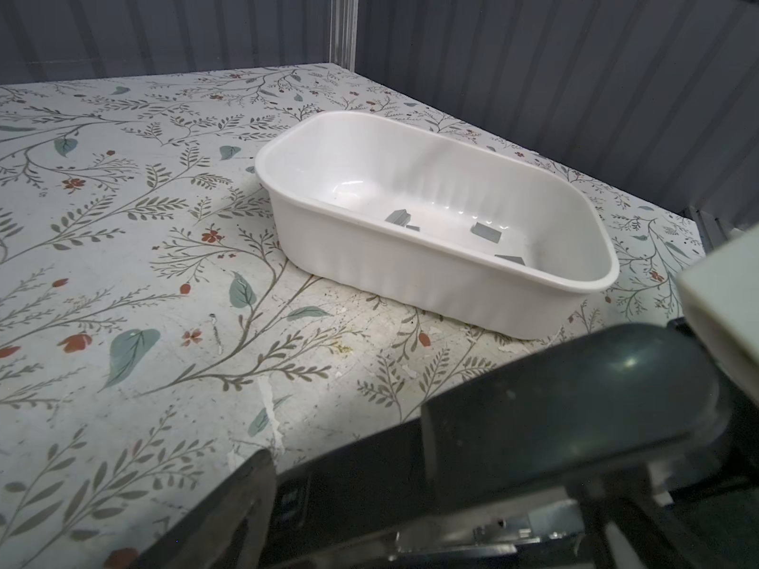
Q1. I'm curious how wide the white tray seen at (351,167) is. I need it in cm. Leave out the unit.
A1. 22.5

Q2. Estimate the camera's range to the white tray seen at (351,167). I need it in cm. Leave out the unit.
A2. 30.8

